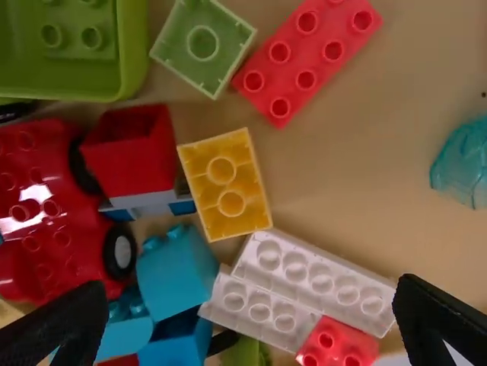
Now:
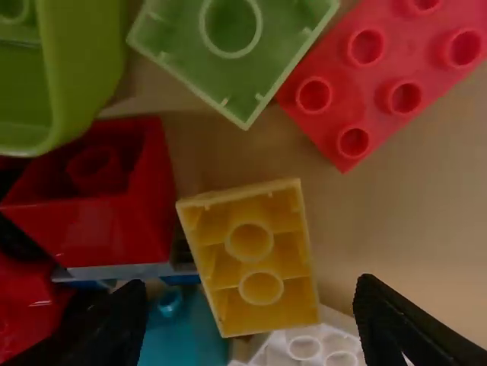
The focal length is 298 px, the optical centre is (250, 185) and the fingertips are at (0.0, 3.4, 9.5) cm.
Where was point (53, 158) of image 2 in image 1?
[103, 126]
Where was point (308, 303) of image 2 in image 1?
[261, 212]
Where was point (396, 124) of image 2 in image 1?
[303, 95]
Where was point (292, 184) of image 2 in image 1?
[242, 129]
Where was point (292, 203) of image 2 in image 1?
[244, 142]
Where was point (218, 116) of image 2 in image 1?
[200, 100]
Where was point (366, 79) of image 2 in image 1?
[282, 70]
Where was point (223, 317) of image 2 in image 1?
[209, 226]
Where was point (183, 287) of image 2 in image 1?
[183, 221]
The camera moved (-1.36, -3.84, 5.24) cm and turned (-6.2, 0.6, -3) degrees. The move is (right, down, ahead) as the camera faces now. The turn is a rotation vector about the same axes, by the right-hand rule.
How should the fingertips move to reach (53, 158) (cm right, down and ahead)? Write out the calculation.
In image 1: (103, 126)
Lens distortion: small
Without the rotation = (103, 126) rotated by (6.2, -0.6, 3) degrees = (99, 83)
Shift in y = 83 − 158 = -75 px
Pixels from centre = 83 − 185 = -102 px
Depth = (focal length × move down − pixels from centre × move ahead) ÷ shift = (298 × (-3.84) − (-102) × 5.24) ÷ (-75) = (-1144.32 − (-534.48)) ÷ (-75) = -609.84 ÷ (-75) = 8.1 cm
Right of the camera = (x − centre x) × depth ÷ focal length = (53 − 250) × 8.1 ÷ 298 = -5.4 cm
Down from the camera = (y − centre y) × depth ÷ focal length = (158 − 185) × 8.1 ÷ 298 = -0.7 cm
Offset = (right, down, depth) − fingertips = (-5.4, -0.7, 8.1) − (0.0, 3.4, 9.5) = (-5.4, -4.1, -1.4) cm
Would closing now pinch that exact spot? no
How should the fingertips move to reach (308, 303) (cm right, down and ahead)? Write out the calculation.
In image 1: (261, 212)
Lens distortion: small
Without the rotation = (261, 212) rotated by (6.2, -0.6, 3) degrees = (257, 180)
Shift in y = 180 − 303 = -123 px
Pixels from centre = 180 − 185 = -5 px
Depth = (focal length × move down − pixels from centre × move ahead) ÷ shift = (298 × (-3.84) − (-5) × 5.24) ÷ (-123) = (-1144.32 − (-26.2)) ÷ (-123) = -1118.12 ÷ (-123) = 9.1 cm
Right of the camera = (x − centre x) × depth ÷ focal length = (308 − 250) × 9.1 ÷ 298 = 1.8 cm
Down from the camera = (y − centre y) × depth ÷ focal length = (303 − 185) × 9.1 ÷ 298 = 3.6 cm
Offset = (right, down, depth) − fingertips = (1.8, 3.6, 9.1) − (0.0, 3.4, 9.5) = (1.8, 0.2, -0.4) cm
Would closing now pinch that exact spot? yes
